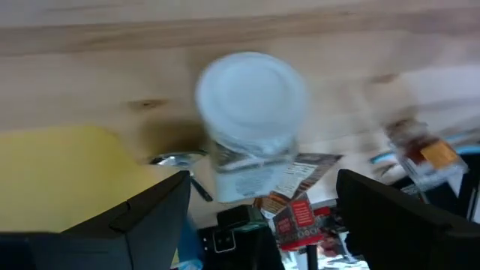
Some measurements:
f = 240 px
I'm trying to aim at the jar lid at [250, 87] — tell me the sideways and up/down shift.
left: 7 mm; up: 41 mm
